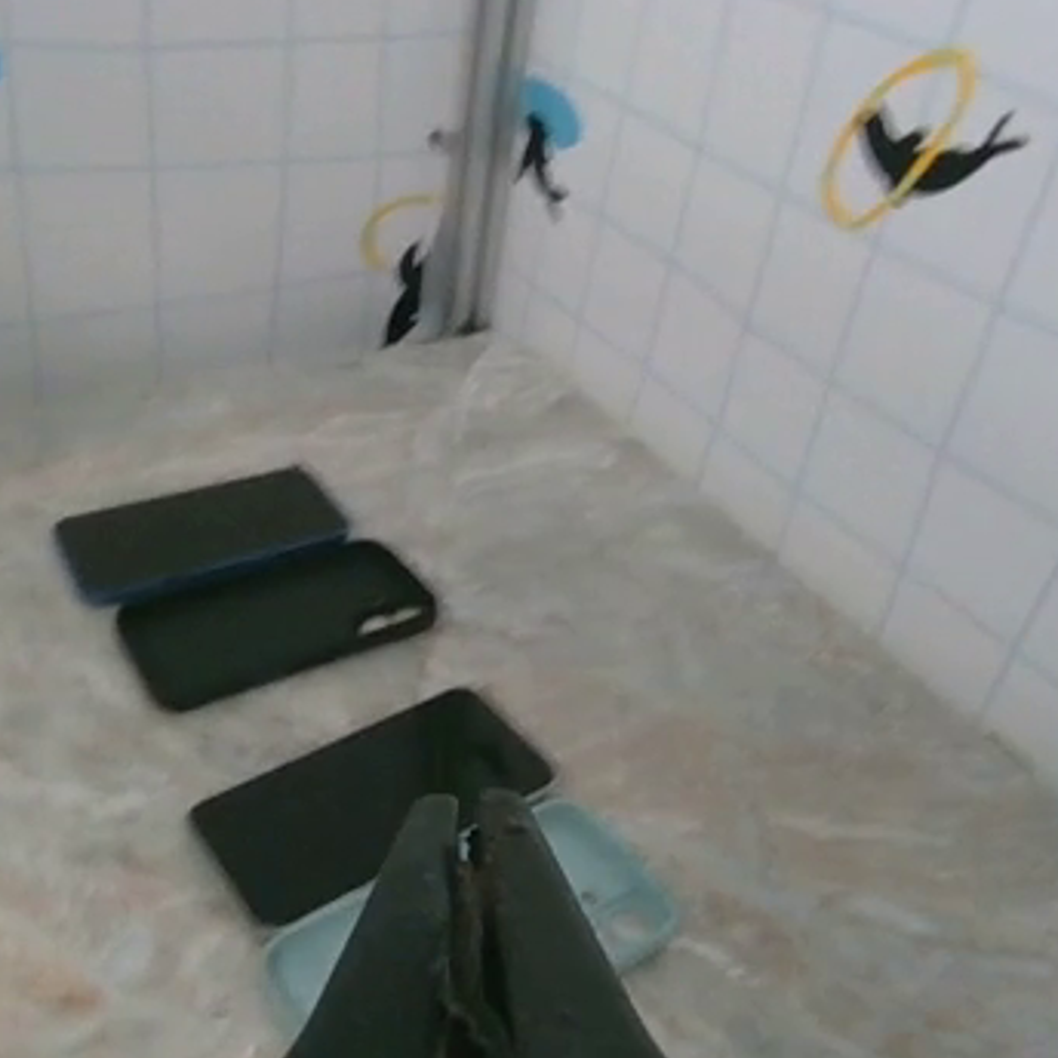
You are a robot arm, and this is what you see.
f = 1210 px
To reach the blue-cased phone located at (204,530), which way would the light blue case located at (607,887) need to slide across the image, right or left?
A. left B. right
A.
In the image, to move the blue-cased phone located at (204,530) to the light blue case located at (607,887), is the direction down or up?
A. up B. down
B.
